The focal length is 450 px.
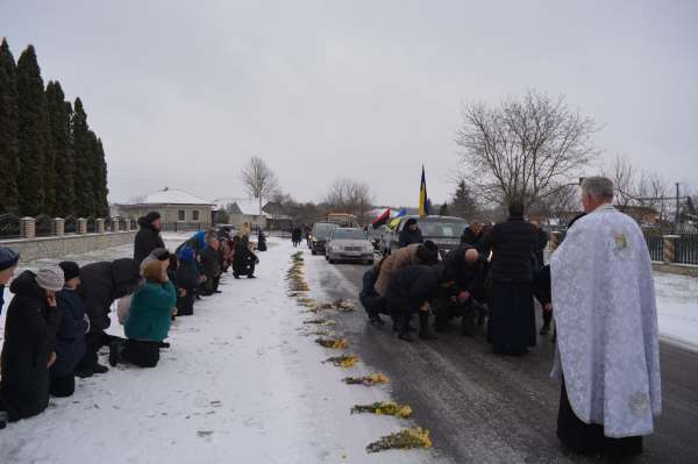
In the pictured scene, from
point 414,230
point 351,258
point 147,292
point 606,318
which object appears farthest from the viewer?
point 351,258

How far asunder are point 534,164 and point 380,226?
10683 mm

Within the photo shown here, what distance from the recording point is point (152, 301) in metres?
5.30

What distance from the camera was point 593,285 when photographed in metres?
3.17

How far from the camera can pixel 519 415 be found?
4012 mm

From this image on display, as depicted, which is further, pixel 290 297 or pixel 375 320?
pixel 290 297

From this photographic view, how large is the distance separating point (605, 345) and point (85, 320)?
4510mm

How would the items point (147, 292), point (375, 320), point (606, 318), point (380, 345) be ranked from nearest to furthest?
point (606, 318) → point (147, 292) → point (380, 345) → point (375, 320)

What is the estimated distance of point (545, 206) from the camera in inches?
1483

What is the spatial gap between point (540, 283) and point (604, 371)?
4.05m

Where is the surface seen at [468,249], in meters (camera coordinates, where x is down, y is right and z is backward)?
(0.26, 1.78, -6.71)

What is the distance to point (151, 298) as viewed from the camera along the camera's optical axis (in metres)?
5.30

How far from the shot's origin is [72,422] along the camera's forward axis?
3654 mm

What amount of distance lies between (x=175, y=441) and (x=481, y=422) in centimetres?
250

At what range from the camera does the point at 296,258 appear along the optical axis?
2241 cm

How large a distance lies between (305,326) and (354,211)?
6749cm

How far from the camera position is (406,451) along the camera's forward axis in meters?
3.36

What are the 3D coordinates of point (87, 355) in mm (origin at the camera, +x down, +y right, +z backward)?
(1309, -2772, -4766)

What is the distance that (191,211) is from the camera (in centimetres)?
6906

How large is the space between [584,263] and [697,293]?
11.6 m

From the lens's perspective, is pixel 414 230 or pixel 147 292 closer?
pixel 147 292

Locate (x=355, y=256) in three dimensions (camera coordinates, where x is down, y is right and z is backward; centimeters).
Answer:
(108, 28, -1992)

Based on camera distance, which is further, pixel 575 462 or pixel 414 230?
pixel 414 230
